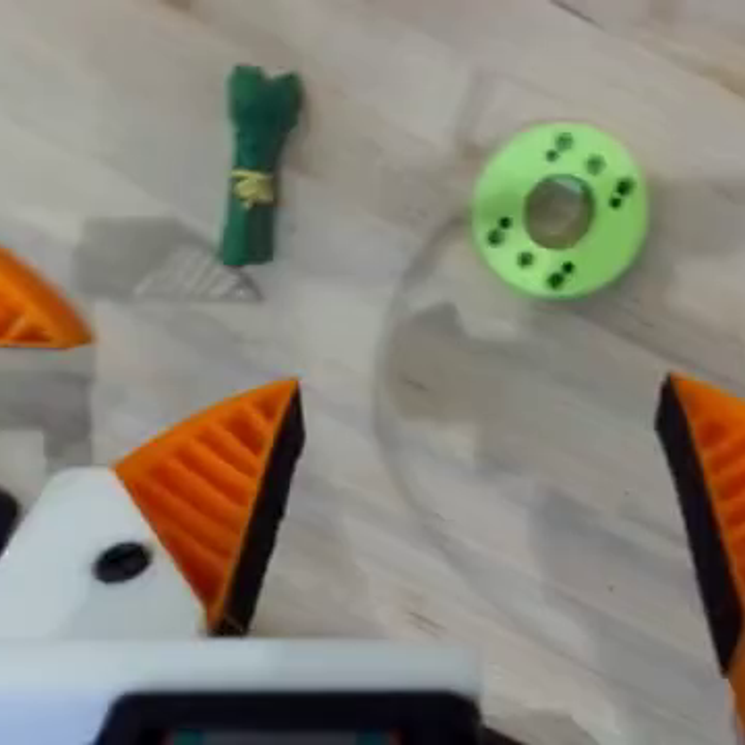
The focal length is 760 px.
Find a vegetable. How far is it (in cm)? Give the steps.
Location: (257, 160)
Opposite edges: (255, 263), (266, 73)
Span in pixels = sqrt((266 - 255)**2 + (263 - 73)**2) = 190 px
True span ~ 9.6 cm
Depth = focal length * true span / span in pixels = 760 * 9.6 / 190 = 38.4 cm
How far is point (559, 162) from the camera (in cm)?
37.7
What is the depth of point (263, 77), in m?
0.392
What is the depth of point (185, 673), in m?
0.115
